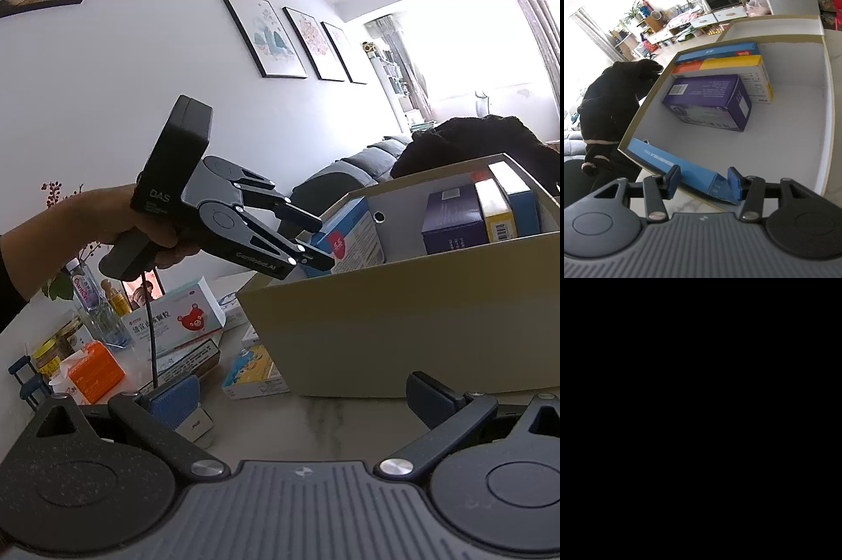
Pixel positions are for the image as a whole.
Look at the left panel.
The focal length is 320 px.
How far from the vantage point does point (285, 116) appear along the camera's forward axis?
1.595 metres

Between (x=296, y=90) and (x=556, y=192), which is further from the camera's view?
(x=296, y=90)

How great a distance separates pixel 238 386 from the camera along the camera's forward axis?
317mm

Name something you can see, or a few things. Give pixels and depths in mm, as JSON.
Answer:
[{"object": "red bear", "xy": [173, 319], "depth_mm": 447}, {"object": "orange pack", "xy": [93, 370], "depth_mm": 472}]

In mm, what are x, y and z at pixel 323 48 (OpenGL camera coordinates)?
(311, 1885, -2107)

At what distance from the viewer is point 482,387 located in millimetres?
183

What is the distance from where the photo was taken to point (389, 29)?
3184 mm

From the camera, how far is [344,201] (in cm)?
44.4

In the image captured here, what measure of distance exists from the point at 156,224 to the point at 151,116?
973 millimetres

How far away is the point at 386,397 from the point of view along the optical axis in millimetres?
233

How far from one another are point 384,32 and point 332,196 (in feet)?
12.564

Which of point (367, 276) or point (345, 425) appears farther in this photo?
point (345, 425)

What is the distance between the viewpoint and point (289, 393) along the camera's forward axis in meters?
0.302

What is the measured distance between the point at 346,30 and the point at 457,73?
5.534ft

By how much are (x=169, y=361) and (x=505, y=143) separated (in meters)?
1.011

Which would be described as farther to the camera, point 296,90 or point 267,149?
point 296,90

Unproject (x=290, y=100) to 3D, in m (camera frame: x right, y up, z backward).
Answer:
(0.045, 1.043, -1.659)

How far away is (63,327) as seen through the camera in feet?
2.098
